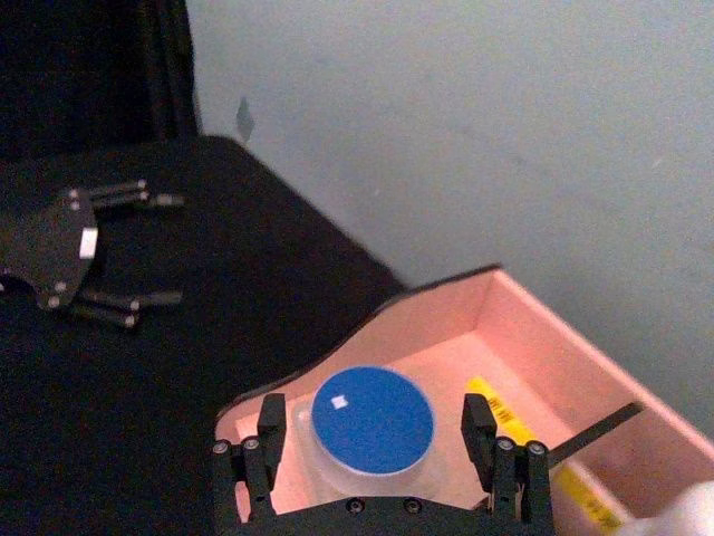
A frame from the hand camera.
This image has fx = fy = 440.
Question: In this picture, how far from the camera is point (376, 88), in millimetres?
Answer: Point (376, 88) sits about 429 mm away.

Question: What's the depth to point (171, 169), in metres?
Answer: It's 0.655 m away.

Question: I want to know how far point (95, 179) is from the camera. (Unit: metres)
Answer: It's roughly 0.617 m from the lens.

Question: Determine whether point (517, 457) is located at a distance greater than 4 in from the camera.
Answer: yep

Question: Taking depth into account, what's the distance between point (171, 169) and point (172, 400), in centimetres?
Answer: Roughly 42.2 cm.

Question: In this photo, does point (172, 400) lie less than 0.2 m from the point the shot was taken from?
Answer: nope

